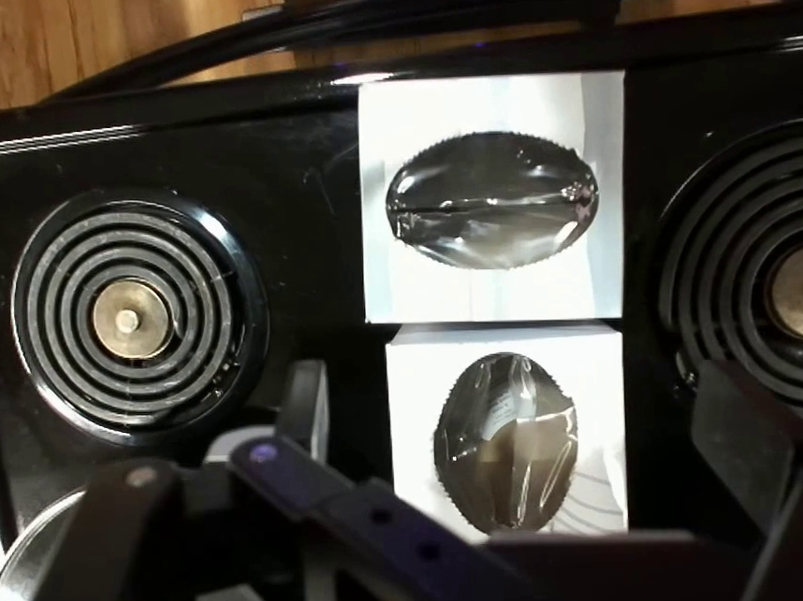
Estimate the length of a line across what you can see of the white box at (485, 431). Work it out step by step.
Real span ≈ 11.0 cm
Edge pixels: (391, 435), (623, 426)
Apparent span = √((623 − 391)² + (435 − 426)²) = 232 px
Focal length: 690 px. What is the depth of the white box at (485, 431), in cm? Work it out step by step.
Depth = focal length × real span ÷ apparent span = 690 × 11.0 ÷ 232 = 32.7 cm
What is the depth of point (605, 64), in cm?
41.9
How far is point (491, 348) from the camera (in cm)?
32.7
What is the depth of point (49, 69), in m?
1.40
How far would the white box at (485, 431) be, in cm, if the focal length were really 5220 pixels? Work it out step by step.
Depth = focal length × real span ÷ apparent span = 5220 × 11.0 ÷ 232 = 247.5 cm
